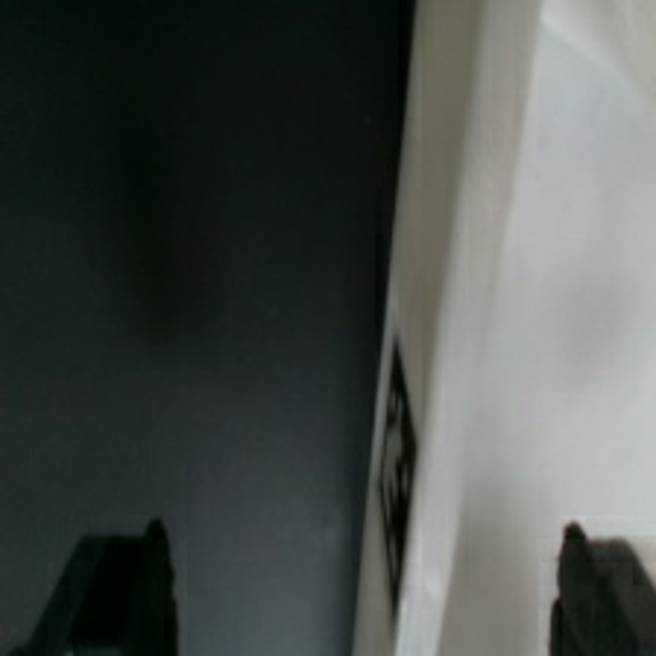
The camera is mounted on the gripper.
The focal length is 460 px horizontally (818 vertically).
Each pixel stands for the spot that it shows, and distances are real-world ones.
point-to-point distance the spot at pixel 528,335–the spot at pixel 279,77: 5.5 cm
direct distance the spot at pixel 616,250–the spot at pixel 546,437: 2.5 cm
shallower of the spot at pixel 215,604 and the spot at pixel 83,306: The spot at pixel 83,306
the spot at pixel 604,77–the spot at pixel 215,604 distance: 10.1 cm
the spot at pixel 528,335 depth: 9.1 cm
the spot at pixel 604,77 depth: 7.9 cm
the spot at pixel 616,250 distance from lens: 8.7 cm
